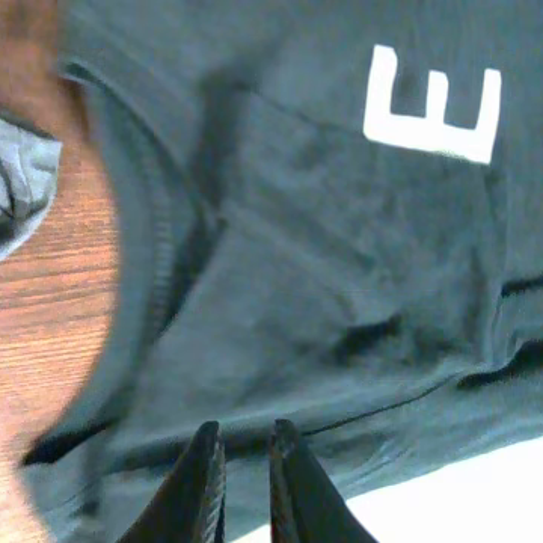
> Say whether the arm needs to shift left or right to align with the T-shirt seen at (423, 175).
Right
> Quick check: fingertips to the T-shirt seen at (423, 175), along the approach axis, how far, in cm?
~19.3 cm
